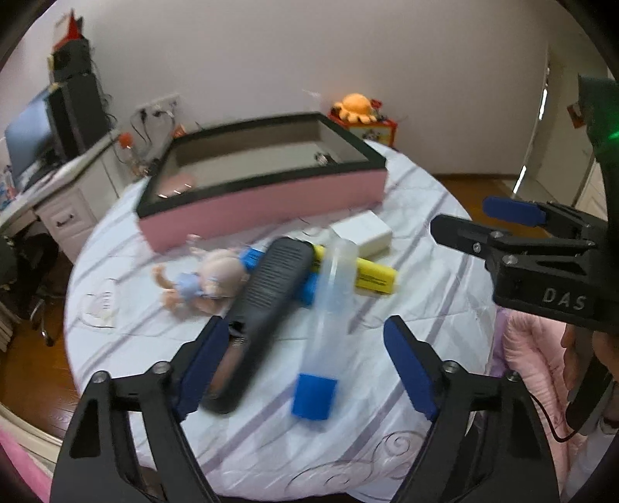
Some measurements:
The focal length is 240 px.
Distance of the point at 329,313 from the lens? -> 14.9 cm
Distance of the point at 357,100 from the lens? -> 97.6 cm
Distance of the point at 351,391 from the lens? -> 13.6 cm
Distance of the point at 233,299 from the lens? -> 17.5 cm
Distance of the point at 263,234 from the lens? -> 24.6 cm
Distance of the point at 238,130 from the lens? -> 37.6 cm
